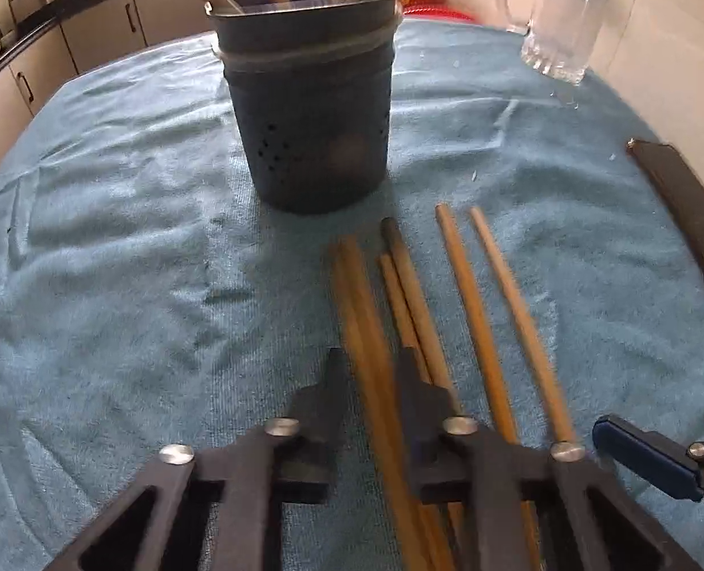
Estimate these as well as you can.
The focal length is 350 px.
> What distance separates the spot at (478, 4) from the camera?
666 mm.
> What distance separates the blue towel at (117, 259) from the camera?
161 mm.
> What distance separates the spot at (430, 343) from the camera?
136 mm.
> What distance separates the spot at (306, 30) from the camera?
95 mm.
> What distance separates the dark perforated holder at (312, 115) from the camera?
126 mm.
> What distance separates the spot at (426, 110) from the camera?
226 mm.
